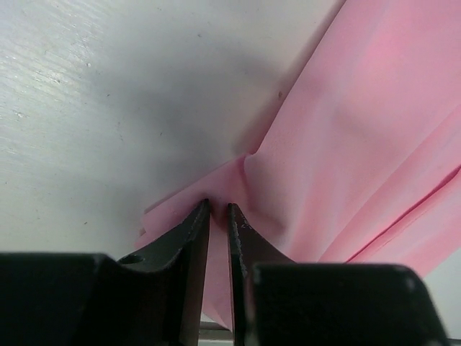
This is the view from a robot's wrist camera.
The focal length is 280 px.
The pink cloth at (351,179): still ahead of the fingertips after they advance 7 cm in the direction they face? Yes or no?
No
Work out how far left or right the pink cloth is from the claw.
Right by 8.2 cm
